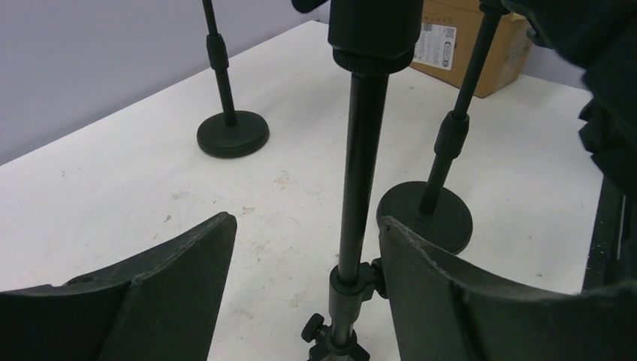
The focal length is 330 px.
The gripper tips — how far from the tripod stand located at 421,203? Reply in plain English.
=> Approximately 26.0cm.
